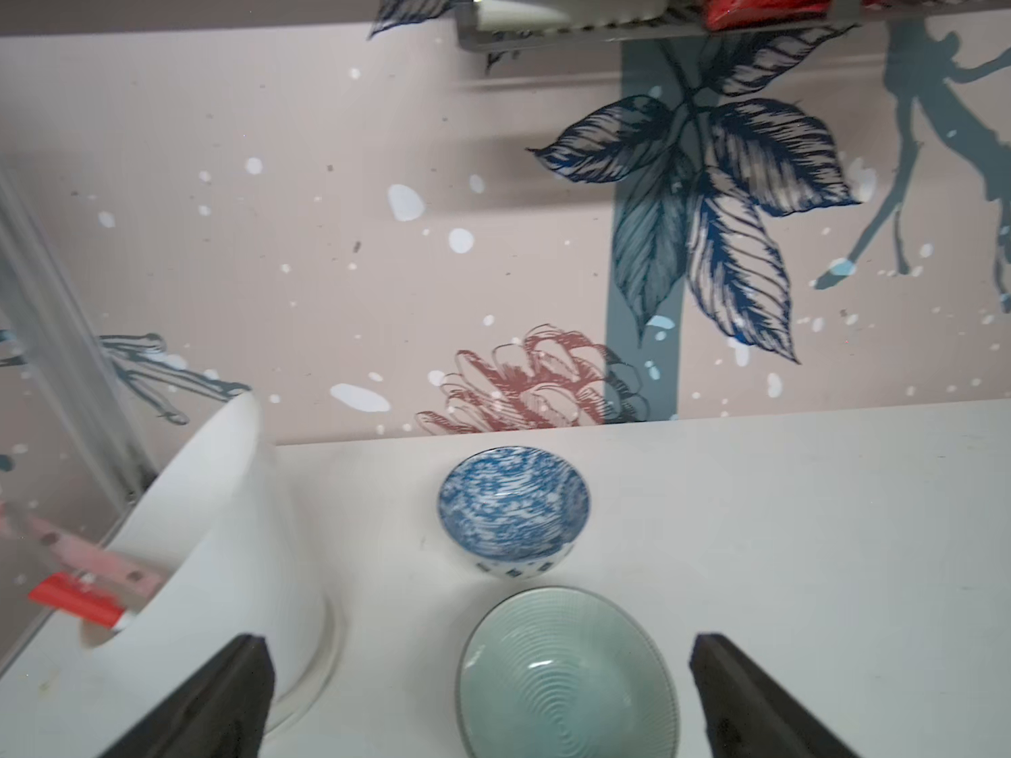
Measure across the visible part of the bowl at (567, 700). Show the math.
Real size ≈ 11.2 cm
Opposite edges: (456, 698), (675, 698)
Size in pixels = 675 − 456 = 219 px
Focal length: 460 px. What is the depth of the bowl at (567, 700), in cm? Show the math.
Distance = focal length × real size ÷ size in pixels = 460 × 11.2 ÷ 219 = 23.5 cm
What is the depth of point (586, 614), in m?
0.275
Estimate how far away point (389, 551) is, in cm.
38.7
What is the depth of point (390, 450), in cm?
50.5
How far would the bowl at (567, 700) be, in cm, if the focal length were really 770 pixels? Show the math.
Distance = focal length × real size ÷ size in pixels = 770 × 11.2 ÷ 219 = 39.4 cm
